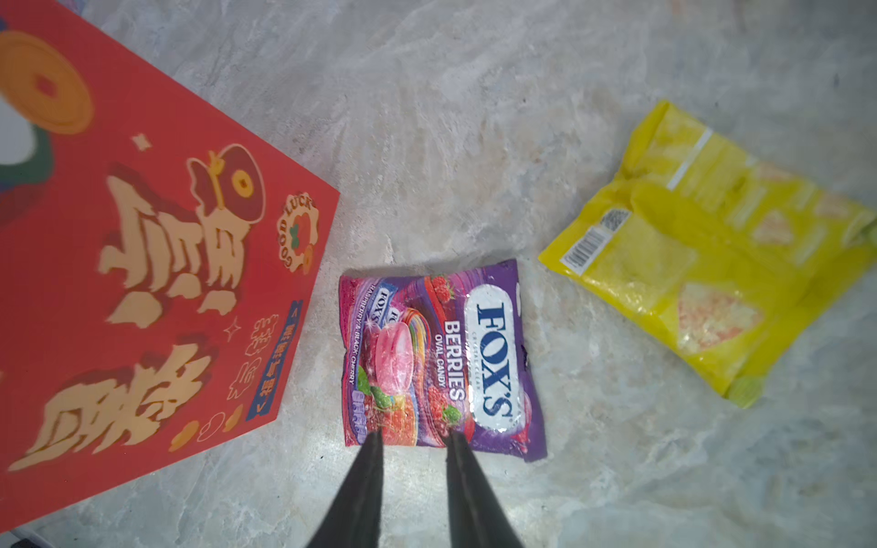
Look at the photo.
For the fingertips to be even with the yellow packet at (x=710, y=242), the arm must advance 11.0 centimetres.
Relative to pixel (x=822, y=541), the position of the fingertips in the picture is higher.
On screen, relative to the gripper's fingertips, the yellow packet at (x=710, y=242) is higher.
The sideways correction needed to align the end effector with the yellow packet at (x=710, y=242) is 18.1 centimetres right.
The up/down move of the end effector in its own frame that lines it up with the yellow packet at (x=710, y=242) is 2.0 centimetres up.
